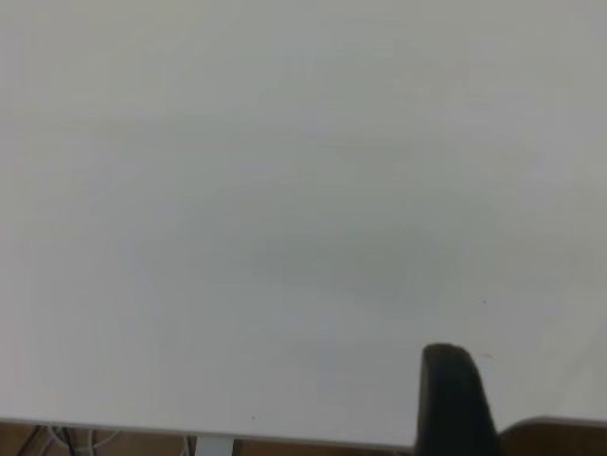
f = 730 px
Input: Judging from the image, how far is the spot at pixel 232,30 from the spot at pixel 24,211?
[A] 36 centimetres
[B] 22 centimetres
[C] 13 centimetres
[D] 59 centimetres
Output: B
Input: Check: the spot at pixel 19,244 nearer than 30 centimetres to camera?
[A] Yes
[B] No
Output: B
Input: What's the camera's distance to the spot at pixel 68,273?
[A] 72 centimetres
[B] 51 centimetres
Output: B
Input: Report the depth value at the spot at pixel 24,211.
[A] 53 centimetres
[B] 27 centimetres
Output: A
